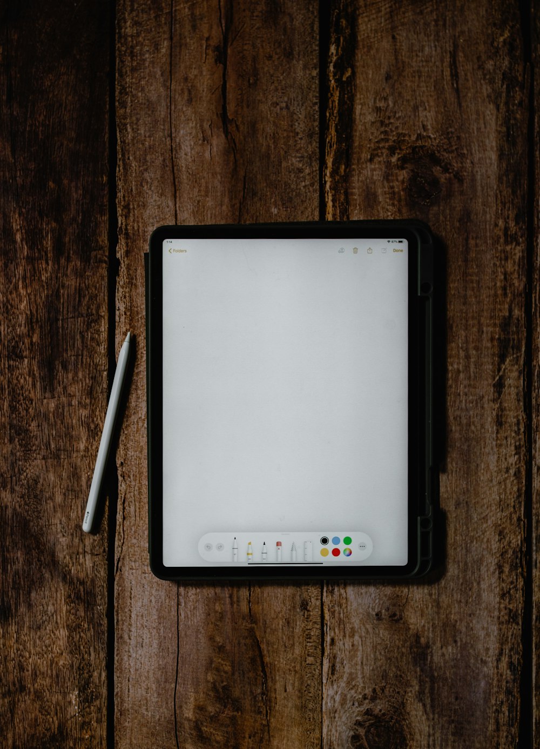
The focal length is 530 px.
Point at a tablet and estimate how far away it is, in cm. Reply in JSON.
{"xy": [290, 401], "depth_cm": 42.0}
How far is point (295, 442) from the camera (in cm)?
42.0
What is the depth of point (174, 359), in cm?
42.1
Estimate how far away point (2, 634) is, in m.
0.435
